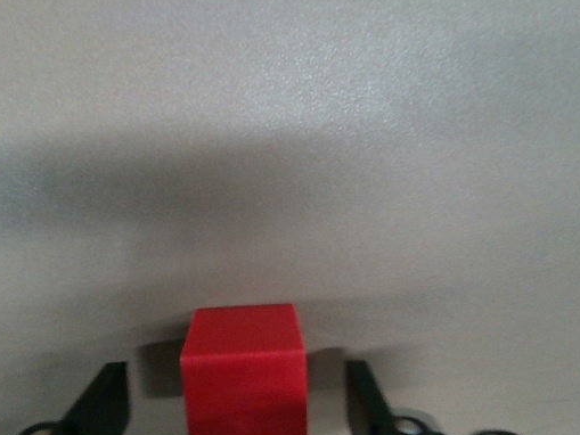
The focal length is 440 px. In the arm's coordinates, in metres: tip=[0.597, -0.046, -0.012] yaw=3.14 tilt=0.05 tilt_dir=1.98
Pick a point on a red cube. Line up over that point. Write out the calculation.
Red cube: pixel (244, 380)
Spot straight below the gripper: (237, 375)
Gap right in the image ≈ 0.004 m
Gap up in the image ≈ 0.019 m
Image right, in the arm's axes = (cos(yaw), sin(yaw)) = (cos(3.14), sin(3.14)) = (-1.000, 0.002)
Image up, in the arm's axes = (-sin(yaw), cos(yaw)) = (-0.002, -1.000)
Move = gap right * image right + gap up * image up = 0.004 * (-1.000, 0.002) + 0.019 * (-0.002, -1.000) = (-0.004, -0.019) m
Goal = tip + move = (0.597, -0.046) + (-0.004, -0.019) = (0.593, -0.065) m
Length of the move = sqrt((-0.004)^2 + (-0.019)^2) = 0.019 m
Lined up before the move (within 0.02 m)? 0.019 < 0.02, so yes
